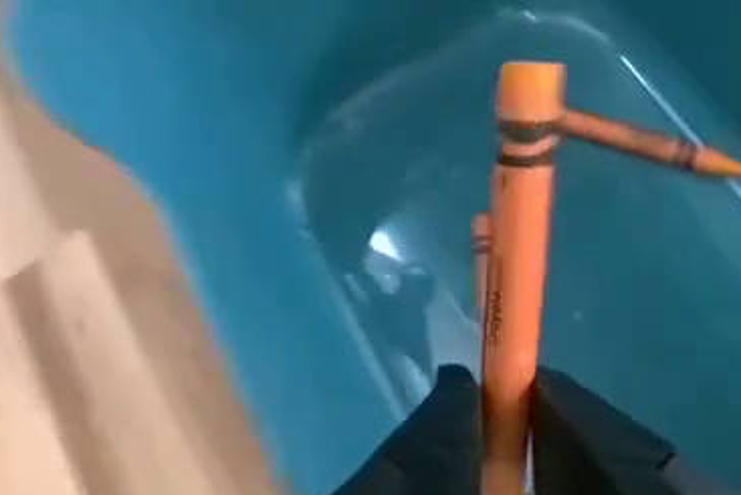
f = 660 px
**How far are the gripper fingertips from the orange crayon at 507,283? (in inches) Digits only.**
1

